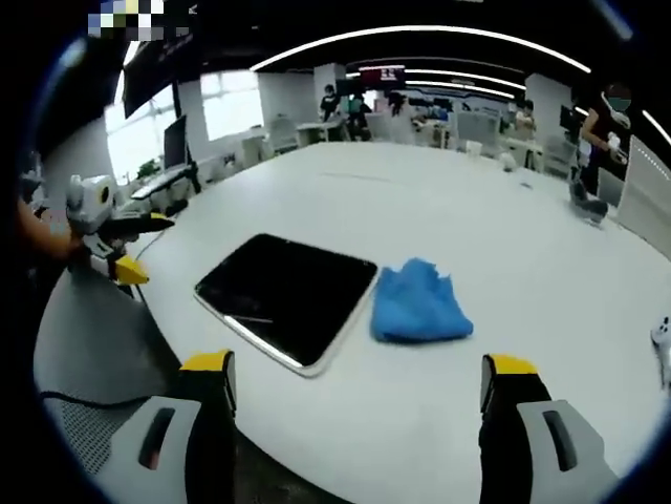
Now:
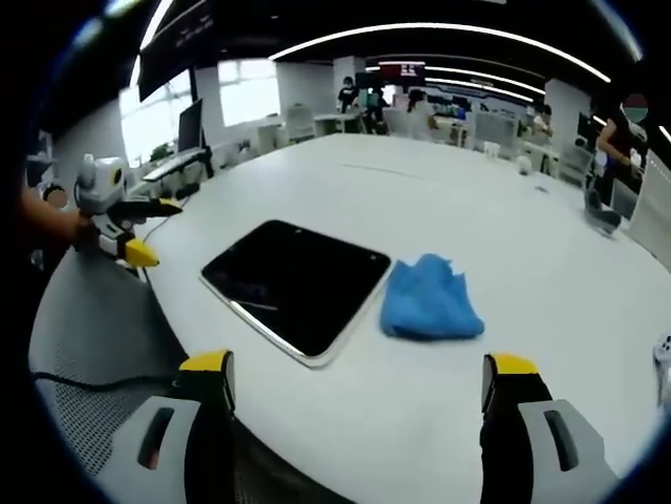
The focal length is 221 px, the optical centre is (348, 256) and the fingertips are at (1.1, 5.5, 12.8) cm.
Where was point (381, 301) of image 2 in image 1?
[370, 309]
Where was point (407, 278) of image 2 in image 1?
[394, 284]
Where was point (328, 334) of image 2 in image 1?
[321, 343]
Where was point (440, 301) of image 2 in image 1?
[428, 305]
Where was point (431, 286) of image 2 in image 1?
[417, 290]
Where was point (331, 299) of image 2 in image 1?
[322, 309]
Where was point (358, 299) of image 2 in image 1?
[347, 308]
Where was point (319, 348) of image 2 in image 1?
[313, 357]
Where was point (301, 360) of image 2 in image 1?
[296, 370]
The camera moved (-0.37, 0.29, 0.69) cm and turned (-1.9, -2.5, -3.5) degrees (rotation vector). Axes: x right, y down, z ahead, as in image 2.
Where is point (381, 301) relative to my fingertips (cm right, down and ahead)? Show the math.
Match in image 1: (370, 309)
Lens distortion: small
Without the rotation = (370, 309) rotated by (1.9, 2.5, 3.5) degrees = (377, 303)
Disparity in x = 377 - 381 = -4 px, too small to triangulate
Estimated depth ≈ 22.5 cm
Right of the camera = (x - centre x) × depth / focal length = (381 - 348) × 22.5 / 221 = 3.4 cm
Down from the camera = (y - centre y) × depth / focal length = (301 - 256) × 22.5 / 221 = 4.6 cm
From the fingertips = (right, down, depth) - fingertips = (3.4, 4.6, 22.5) - (1.1, 5.5, 12.8) = (2.3, -0.9, 9.7) cm
Between the fingers? no
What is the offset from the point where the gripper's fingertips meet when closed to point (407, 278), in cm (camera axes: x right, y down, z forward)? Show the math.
Match in image 1: (394, 284)
Lens distortion: small
Without the rotation = (394, 284) rotated by (1.9, 2.5, 3.5) degrees = (402, 280)
Disparity in x = 402 - 407 = -5 px, too small to triangulate
Estimated depth ≈ 22.8 cm
Right of the camera = (x - centre x) × depth / focal length = (407 - 348) × 22.8 / 221 = 6.1 cm
Down from the camera = (y - centre y) × depth / focal length = (278 - 256) × 22.8 / 221 = 2.3 cm
From the fingertips = (right, down, depth) - fingertips = (6.1, 2.3, 22.8) - (1.1, 5.5, 12.8) = (5.0, -3.2, 10.0) cm
Between the fingers? no
